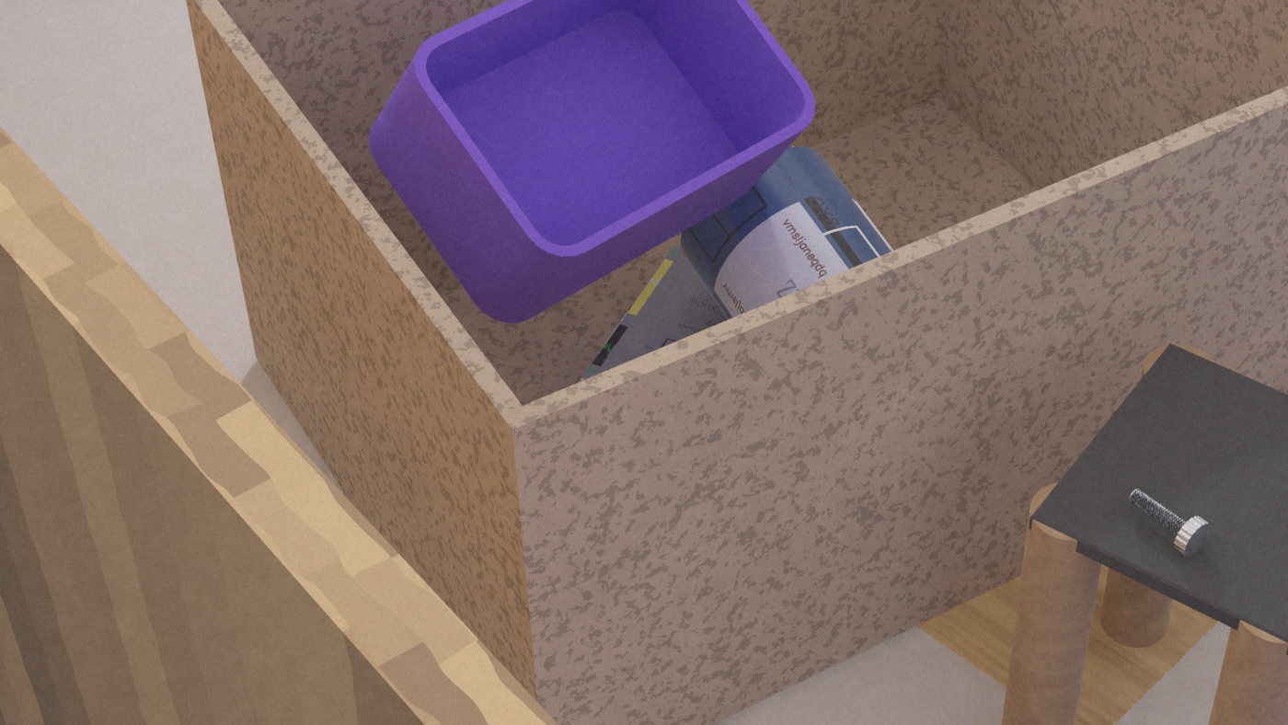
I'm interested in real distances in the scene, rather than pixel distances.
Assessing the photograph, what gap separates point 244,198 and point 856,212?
0.270 m

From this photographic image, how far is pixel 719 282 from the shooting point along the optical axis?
1.066 meters

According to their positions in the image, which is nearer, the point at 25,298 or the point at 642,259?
the point at 25,298

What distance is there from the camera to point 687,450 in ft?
2.858

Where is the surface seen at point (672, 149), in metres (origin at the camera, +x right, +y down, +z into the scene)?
(0.012, -0.093, 1.047)

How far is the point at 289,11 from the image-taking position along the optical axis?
102.8 cm

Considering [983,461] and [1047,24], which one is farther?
[1047,24]

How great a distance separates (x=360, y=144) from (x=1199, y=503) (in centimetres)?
42.8

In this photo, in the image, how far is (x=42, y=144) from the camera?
1.278 m

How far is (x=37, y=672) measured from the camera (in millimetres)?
794

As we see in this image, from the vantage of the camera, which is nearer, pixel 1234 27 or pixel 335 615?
pixel 335 615

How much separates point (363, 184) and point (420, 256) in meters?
0.061

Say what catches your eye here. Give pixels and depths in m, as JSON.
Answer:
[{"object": "bin", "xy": [582, 136], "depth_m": 1.032}]

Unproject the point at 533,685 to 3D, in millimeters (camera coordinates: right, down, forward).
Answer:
(-43, 124, 918)

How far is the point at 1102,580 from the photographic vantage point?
3.428ft

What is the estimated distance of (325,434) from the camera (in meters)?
1.083

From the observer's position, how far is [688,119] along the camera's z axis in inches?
41.63

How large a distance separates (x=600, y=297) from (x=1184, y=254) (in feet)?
1.062
